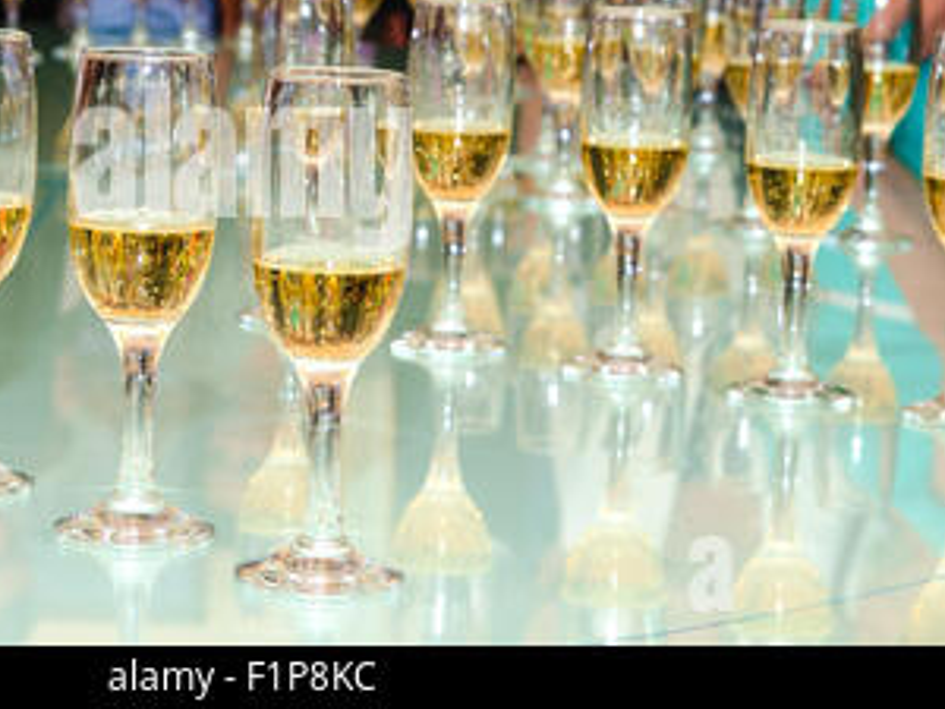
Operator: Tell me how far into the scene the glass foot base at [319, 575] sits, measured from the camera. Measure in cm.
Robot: The distance between the lens and the glass foot base at [319, 575] is 137.4 centimeters.
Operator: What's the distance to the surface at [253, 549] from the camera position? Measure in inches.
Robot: The range from the camera to the surface at [253, 549] is 56.1 inches.
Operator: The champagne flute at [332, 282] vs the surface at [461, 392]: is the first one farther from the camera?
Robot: no
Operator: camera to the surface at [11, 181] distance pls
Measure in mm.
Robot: In this image, the depth of the surface at [11, 181] is roughly 1477 millimeters.
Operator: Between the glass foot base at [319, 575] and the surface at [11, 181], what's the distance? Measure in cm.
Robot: Going straight from the glass foot base at [319, 575] to the surface at [11, 181] covers 21.8 centimeters.
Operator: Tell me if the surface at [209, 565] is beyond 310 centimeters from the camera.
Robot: no
